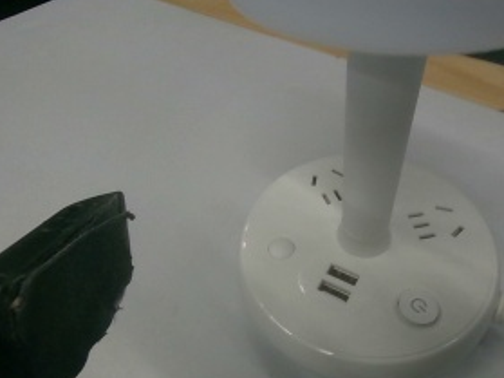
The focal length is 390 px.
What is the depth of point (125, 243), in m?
0.083
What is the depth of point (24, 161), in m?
0.285
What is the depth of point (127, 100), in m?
0.330
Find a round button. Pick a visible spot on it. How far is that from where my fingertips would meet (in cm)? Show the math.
Where the fingertips would meet: at (310, 208), depth ≈ 11.2 cm
Round button: at (416, 302), depth ≈ 15.6 cm
Forward = object depth − fingertip depth = 15.6 − 11.2 = 4.4 cm
Right of the fingertips ≈ 4.6 cm
Down from the fingertips ≈ 4.0 cm
Distance = √(forward² + right² + down²) = √(4.4² + 4.6² + 4.0²) = 7.5 cm
